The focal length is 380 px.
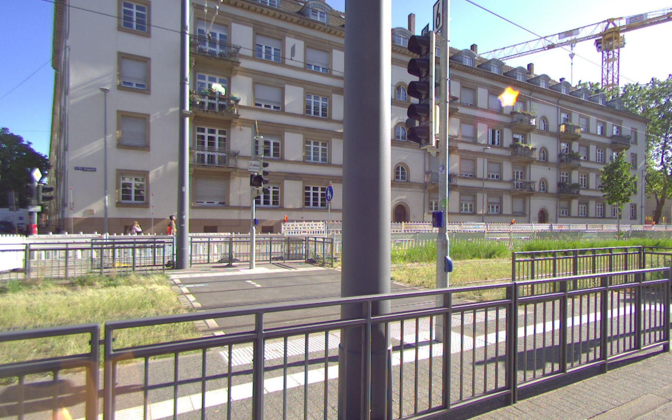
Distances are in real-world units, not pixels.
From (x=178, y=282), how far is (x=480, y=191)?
3125cm

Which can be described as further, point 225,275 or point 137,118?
point 137,118

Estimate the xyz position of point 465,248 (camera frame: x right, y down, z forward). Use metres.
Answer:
(5.65, 1.59, 16.17)

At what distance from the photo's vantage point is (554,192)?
4044cm

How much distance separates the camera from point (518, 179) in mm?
38030

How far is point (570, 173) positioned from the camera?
42.0 meters

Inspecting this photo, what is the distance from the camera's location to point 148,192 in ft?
73.0

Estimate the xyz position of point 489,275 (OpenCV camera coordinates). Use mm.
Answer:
(4433, 1812, 10698)

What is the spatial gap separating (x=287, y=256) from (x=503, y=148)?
98.2 ft

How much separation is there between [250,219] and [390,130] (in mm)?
23271

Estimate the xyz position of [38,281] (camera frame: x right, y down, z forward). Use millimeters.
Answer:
(-6700, 1558, 8727)

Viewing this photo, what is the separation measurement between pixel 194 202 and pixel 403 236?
13378 mm

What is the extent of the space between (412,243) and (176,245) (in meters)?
9.88

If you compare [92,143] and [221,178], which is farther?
[221,178]

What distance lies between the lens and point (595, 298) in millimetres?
6944

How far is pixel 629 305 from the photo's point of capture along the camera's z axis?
21.2 ft

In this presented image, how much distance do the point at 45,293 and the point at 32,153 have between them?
4974 centimetres

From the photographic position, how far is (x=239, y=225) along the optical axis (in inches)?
970

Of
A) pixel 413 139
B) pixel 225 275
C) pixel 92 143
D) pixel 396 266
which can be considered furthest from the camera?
pixel 92 143

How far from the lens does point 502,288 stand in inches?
300

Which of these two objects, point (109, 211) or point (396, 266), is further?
point (109, 211)

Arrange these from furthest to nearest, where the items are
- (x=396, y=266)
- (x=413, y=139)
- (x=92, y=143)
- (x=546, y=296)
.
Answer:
(x=92, y=143) > (x=396, y=266) > (x=546, y=296) > (x=413, y=139)

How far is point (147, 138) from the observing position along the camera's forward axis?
73.1 ft
